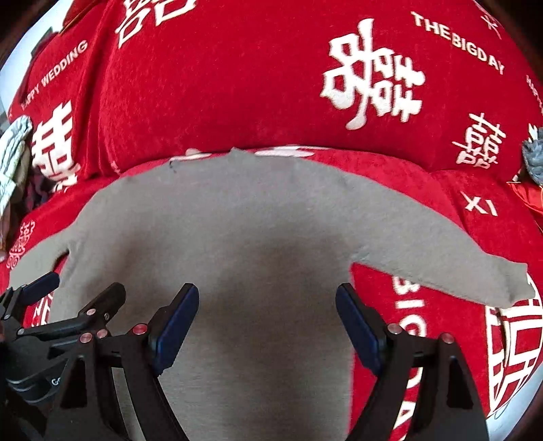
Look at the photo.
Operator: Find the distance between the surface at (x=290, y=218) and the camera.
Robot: 23.5 cm.
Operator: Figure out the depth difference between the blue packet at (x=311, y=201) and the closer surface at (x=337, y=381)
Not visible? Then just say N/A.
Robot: N/A
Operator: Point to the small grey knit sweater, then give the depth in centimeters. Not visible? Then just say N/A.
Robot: (x=238, y=221), 24.2 cm
